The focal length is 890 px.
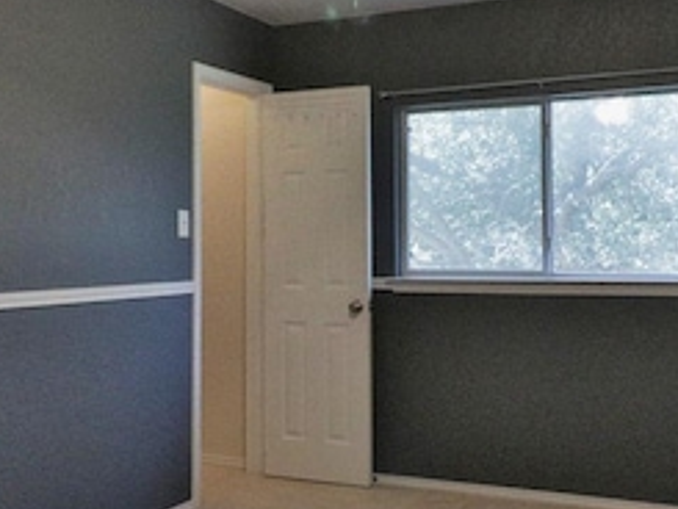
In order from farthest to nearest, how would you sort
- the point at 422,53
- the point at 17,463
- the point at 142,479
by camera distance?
the point at 422,53
the point at 142,479
the point at 17,463

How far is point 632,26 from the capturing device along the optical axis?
3.99 meters

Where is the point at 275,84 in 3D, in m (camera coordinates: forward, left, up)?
(4.75, 0.34, 0.91)

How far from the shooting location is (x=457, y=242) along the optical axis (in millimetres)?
4383

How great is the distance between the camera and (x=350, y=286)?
4.41 meters

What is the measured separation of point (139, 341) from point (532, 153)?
1.99m

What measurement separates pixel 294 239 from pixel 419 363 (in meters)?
0.89

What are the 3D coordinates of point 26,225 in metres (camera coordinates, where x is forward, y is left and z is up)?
(3.23, 1.12, 0.11)

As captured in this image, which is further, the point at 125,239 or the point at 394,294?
the point at 394,294

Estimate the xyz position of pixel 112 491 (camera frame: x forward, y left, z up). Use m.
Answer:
(3.60, 0.90, -0.94)

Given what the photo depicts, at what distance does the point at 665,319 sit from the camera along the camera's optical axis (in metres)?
3.88

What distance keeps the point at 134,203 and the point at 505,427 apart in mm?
1986

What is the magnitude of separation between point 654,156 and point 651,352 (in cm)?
87

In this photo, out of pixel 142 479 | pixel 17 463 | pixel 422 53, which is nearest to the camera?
pixel 17 463

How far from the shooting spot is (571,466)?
4066 mm

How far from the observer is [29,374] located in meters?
3.23

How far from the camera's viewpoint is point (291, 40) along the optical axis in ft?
15.5

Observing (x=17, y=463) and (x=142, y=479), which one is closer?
(x=17, y=463)

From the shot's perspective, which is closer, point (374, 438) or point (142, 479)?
point (142, 479)

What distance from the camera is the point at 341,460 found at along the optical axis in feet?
14.7

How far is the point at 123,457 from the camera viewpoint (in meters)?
3.66

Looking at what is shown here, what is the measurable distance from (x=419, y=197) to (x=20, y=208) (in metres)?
2.00

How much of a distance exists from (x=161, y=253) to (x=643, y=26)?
2370mm
